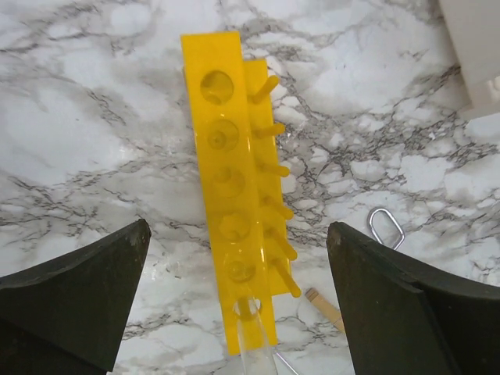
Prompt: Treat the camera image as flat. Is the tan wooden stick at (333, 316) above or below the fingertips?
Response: Below.

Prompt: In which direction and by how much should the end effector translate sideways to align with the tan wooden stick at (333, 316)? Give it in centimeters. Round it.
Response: 9 cm to the right.

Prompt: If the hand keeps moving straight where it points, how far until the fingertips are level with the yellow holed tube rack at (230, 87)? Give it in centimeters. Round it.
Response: Approx. 10 cm.

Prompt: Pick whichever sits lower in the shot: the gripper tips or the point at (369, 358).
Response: The point at (369, 358).

